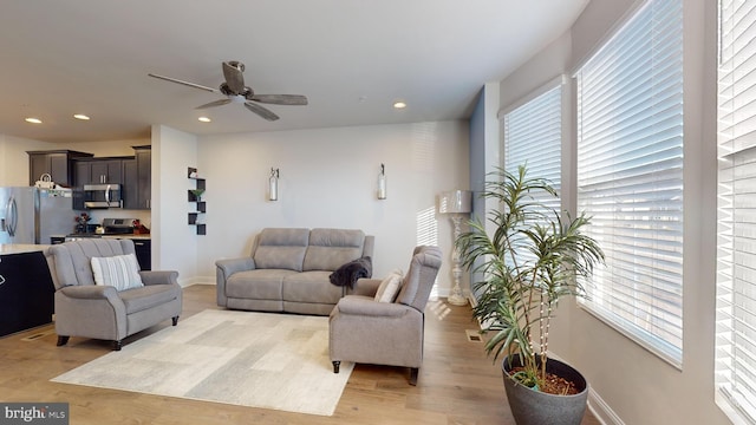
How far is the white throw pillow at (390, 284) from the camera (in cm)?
239.1
